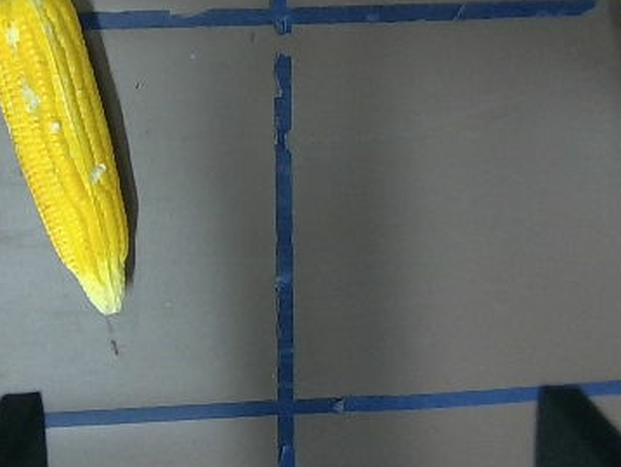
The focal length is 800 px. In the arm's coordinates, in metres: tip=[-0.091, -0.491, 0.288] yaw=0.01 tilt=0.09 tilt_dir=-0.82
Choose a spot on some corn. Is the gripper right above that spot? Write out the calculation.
Corn: pixel (37, 59)
Spot straight below the gripper: (210, 127)
Gap right in the picture ≈ -0.089 m
Gap up in the picture ≈ 0.046 m
Picture right, in the arm's axes = (cos(yaw), sin(yaw)) = (cos(0.01), sin(0.01)) = (1.000, 0.010)
Picture up, in the arm's axes = (-sin(yaw), cos(yaw)) = (-0.010, 1.000)
Move = gap right * picture right + gap up * picture up = -0.089 * (1.000, 0.010) + 0.046 * (-0.010, 1.000) = (-0.089, 0.045) m
Target = tip + move = (-0.091, -0.491) + (-0.089, 0.045) = (-0.180, -0.446) m
Distance to move = sqrt((-0.089)^2 + 0.045^2) = 0.100 m
Lined up (within 0.02 m)? 0.100 >= 0.02, so no
